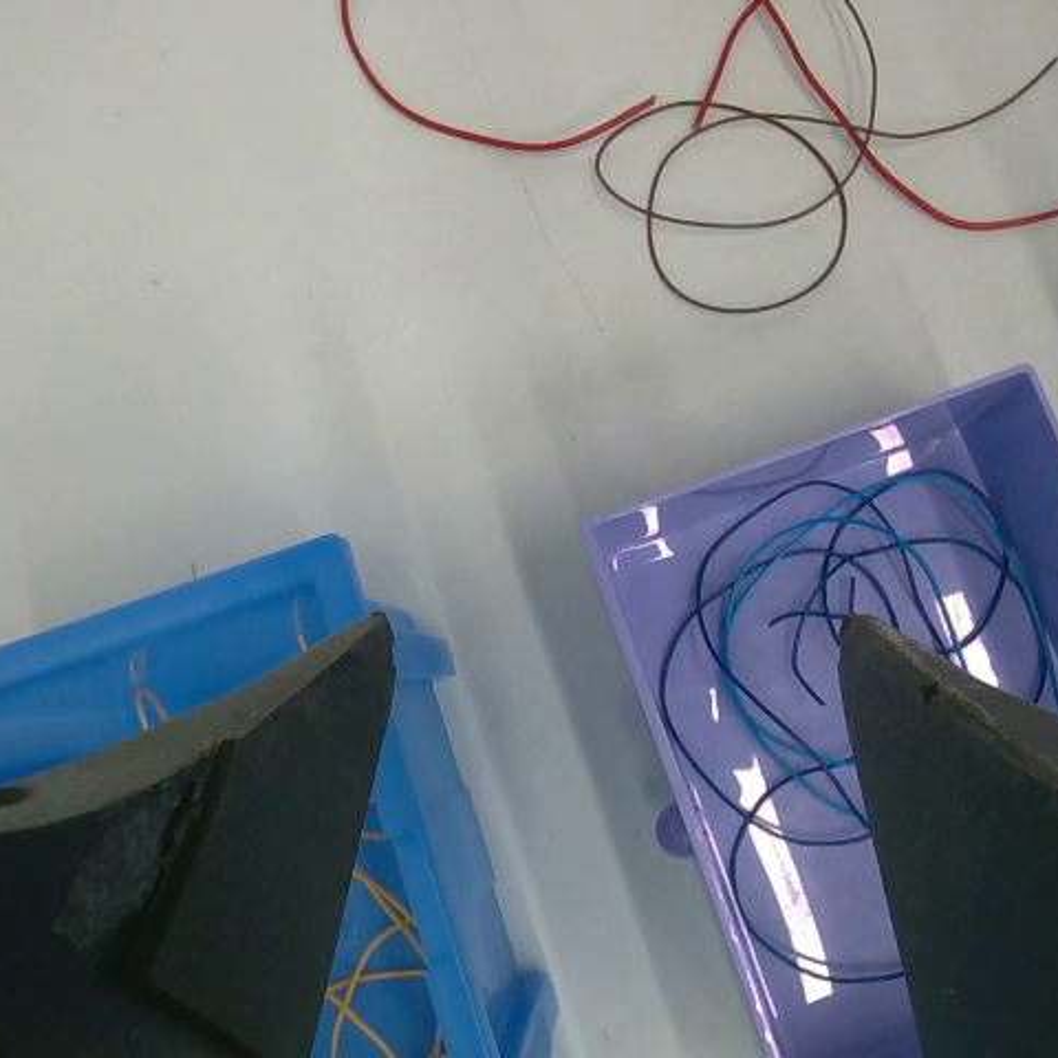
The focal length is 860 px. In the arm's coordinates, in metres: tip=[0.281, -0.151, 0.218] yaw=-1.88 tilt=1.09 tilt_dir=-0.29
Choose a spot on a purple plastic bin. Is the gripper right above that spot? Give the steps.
Purple plastic bin: pixel (814, 898)
Spot straight below the gripper: (629, 674)
Gap right in the picture ≈ 0.070 m
Gap up in the picture ≈ -0.084 m
Picture right, in the arm's axes = (cos(yaw), sin(yaw)) = (cos(-1.88), sin(-1.88)) = (-0.304, -0.953)
Picture up, in the arm's axes = (-sin(yaw), cos(yaw)) = (0.953, -0.304)
Move = gap right · picture right + gap up · picture up = 0.070 · (-0.304, -0.953) + (-0.084) · (0.953, -0.304) = (-0.101, -0.041) m
Target = tip + move = (0.281, -0.151) + (-0.101, -0.041) = (0.180, -0.192) m
Length of the move = √((-0.101)² + (-0.041)²) = 0.109 m
Lined up (within 0.02 m)? 0.109 ≥ 0.02, so no
